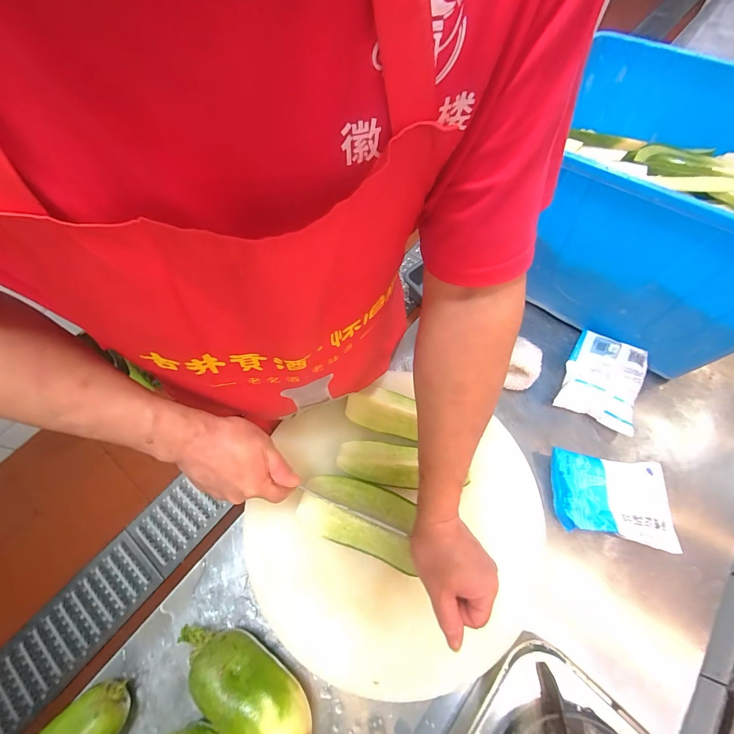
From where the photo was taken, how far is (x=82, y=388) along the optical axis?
0.926ft

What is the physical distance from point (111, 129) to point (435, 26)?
0.483 feet

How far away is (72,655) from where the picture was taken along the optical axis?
1101 mm

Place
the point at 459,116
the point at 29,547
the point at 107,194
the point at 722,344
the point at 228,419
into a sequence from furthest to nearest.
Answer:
the point at 29,547
the point at 722,344
the point at 228,419
the point at 459,116
the point at 107,194

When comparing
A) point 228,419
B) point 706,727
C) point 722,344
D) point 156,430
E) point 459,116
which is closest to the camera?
point 459,116

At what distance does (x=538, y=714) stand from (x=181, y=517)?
1248mm

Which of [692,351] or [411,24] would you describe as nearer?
[411,24]

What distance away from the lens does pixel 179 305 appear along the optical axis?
21.8 cm

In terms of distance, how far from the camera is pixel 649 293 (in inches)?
20.23

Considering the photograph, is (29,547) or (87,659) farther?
(29,547)

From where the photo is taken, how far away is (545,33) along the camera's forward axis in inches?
6.50

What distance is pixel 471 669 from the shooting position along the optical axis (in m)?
0.409

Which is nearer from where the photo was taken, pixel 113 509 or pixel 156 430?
pixel 156 430

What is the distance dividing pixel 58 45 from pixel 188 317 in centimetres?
13.6

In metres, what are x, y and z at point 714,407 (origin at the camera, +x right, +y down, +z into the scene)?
(0.621, 0.072, 0.604)

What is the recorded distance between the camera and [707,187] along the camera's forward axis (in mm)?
538

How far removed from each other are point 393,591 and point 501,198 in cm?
46.4

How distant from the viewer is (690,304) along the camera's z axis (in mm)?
484

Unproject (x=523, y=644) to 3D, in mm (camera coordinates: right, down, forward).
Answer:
(195, 345, 420)

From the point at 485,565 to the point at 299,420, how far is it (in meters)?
0.319

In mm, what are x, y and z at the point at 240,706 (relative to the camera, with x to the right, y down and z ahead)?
(-141, 378, 376)

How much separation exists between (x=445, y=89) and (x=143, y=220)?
16.2cm

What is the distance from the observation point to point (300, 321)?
0.742 feet
